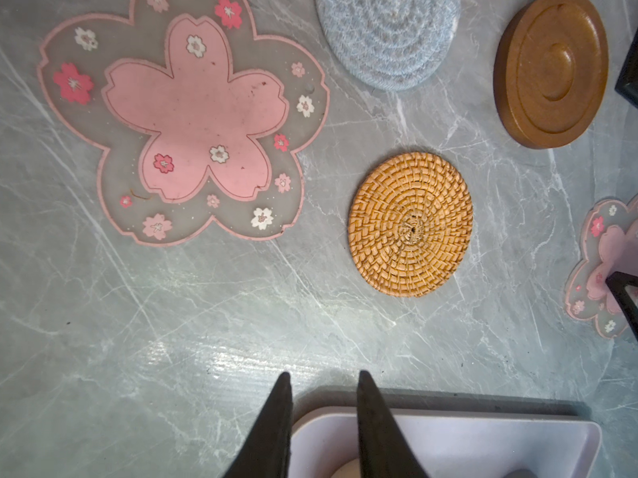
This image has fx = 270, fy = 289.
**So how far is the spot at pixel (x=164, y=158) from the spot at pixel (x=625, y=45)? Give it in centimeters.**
Approx. 39.4 cm

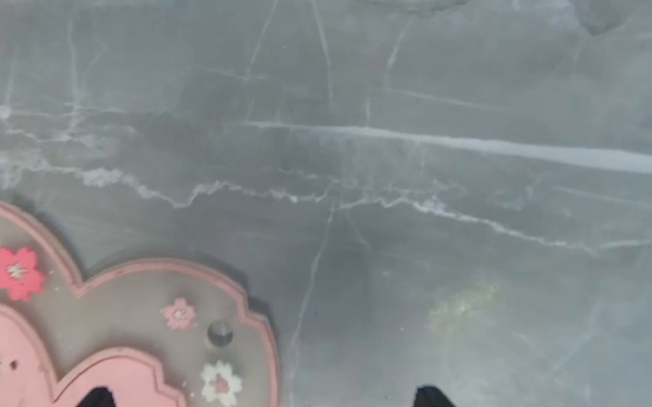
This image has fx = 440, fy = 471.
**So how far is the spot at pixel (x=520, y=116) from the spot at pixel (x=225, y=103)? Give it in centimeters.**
Approx. 7.6 cm

